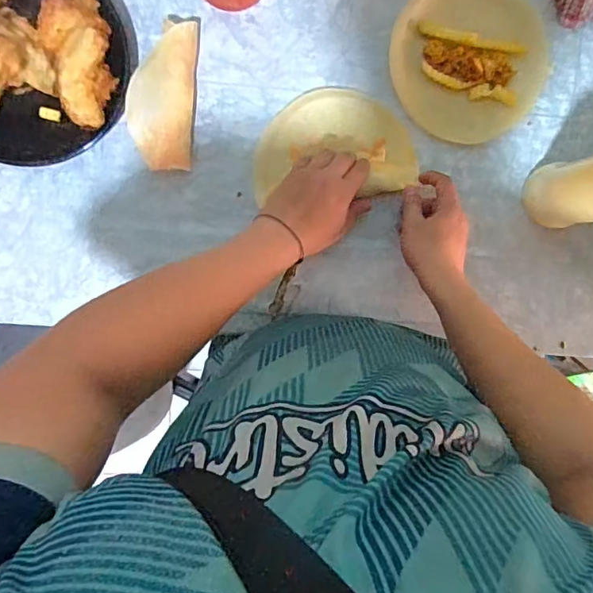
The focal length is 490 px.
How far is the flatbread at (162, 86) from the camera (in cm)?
53.4
